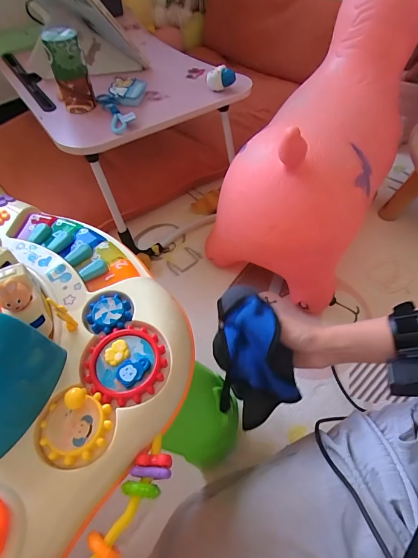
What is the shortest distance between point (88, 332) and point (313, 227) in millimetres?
358

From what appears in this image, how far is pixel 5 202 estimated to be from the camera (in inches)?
15.32

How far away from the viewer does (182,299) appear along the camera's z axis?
0.67 m

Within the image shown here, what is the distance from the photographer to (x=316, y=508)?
1.107ft

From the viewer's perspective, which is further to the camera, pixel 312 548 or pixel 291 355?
pixel 291 355

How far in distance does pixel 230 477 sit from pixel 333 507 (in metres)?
0.14

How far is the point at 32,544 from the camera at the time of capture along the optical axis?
213 millimetres

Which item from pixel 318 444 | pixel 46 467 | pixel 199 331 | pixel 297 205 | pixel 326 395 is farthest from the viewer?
pixel 199 331

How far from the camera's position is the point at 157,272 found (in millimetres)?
702

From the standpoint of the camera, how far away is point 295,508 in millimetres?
340

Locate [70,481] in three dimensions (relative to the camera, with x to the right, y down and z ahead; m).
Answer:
(-0.095, 0.139, 0.232)

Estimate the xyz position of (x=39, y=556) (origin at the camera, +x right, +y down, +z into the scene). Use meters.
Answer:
(-0.107, 0.176, 0.214)

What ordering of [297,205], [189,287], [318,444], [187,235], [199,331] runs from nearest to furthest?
[318,444], [297,205], [199,331], [189,287], [187,235]

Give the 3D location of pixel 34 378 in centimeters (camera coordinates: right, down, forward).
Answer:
(-13.3, 7.6, 25.7)

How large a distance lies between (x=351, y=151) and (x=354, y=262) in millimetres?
273

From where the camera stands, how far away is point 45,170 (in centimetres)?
68.8

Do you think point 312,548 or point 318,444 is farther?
point 318,444

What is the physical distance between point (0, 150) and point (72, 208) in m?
0.26

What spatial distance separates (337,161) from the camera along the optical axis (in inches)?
18.87

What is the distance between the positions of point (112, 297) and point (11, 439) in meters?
0.13

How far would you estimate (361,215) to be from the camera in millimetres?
530

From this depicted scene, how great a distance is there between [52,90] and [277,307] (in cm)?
59.3

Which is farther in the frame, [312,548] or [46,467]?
[312,548]
